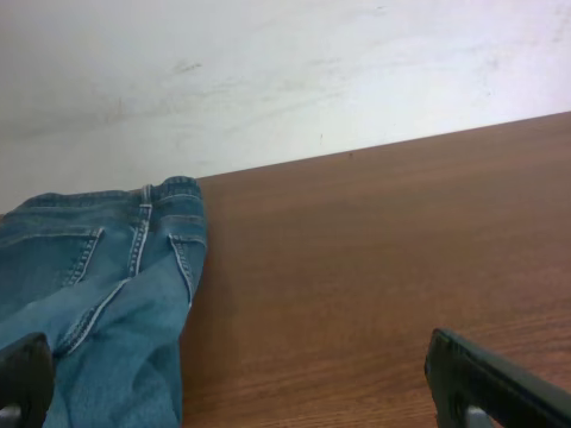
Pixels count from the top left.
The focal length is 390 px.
Query: Is the jeans located at (83,274) to the left of the robot's fingers? (yes/no)
Result: yes
Query: Judging by the photo, is the back pocket located at (31,262) left of the gripper fingertips or right of them?
Result: left
Query: i'm wondering: would 500 millimeters forward leave the fingertips short of the jeans located at (83,274)? (yes/no)
Result: no
